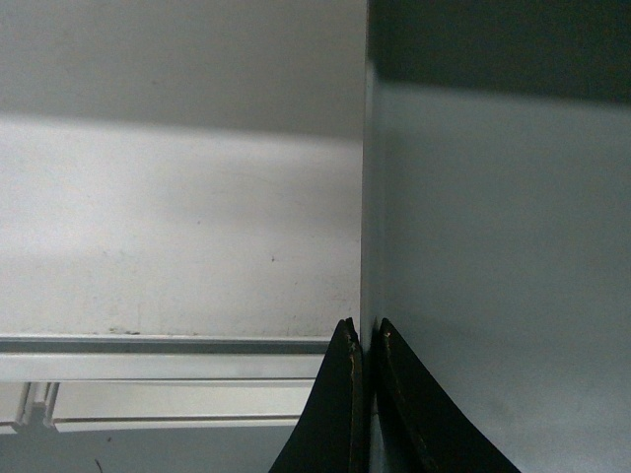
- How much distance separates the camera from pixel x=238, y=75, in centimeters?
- Approximately 27.2 cm
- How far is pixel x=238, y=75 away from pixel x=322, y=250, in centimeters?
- Approximately 14.1 cm
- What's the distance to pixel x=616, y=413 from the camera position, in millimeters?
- Approximately 108 mm
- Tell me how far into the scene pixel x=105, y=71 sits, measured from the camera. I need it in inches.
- Approximately 10.3 in
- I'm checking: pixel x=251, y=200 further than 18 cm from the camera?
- Yes
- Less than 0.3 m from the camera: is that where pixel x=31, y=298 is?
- Yes
